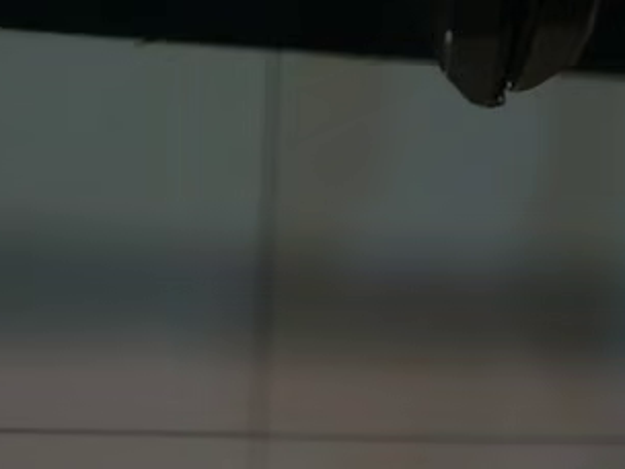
Query: Report the depth value at pixel [457, 404]. (Unit: centimeters) Return JSON.
Result: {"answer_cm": 84.5}
Query: Which has the larger depth value, pixel [313, 116] or pixel [523, 13]? Return JSON.
Result: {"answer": "pixel [313, 116]"}
Query: Guess how far pixel [527, 29] is from the lens. (Unit: centimeters) Return JSON.
Result: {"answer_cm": 8.0}
Query: What's the 3D distance pixel [504, 54] to pixel [457, 404] in centimeters? Return JSON.
Result: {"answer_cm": 79.7}
